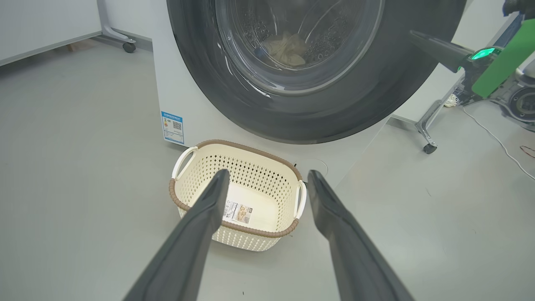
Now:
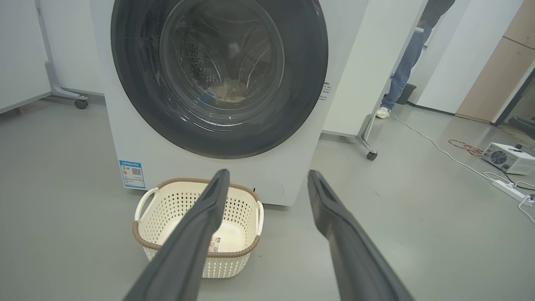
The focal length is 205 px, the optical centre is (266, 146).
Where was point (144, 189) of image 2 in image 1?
[183, 144]
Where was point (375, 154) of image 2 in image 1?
[434, 148]
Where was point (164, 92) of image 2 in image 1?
[215, 40]
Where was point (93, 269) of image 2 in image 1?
[128, 216]
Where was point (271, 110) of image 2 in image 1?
[337, 78]
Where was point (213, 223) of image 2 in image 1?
on the gripper
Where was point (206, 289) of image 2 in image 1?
[232, 257]
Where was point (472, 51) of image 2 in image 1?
out of view
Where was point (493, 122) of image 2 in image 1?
out of view
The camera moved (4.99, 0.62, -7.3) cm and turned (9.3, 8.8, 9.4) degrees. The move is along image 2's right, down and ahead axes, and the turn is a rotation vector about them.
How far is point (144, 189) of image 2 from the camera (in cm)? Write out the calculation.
In image 1: (183, 144)
Lens distortion: small
With the camera's turn undone = (183, 144) rotated by (-9.3, -8.8, -9.4) degrees = (146, 196)
Shift in y = 196 - 189 = 7 px, too small to triangulate
Depth ≈ 68.1 cm
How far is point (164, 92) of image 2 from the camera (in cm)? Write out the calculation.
In image 1: (215, 40)
Lens distortion: small
With the camera's turn undone = (215, 40) rotated by (-9.3, -8.8, -9.4) degrees = (170, 86)
Shift in x = 170 - 164 = 6 px, too small to triangulate
Depth ≈ 51.8 cm
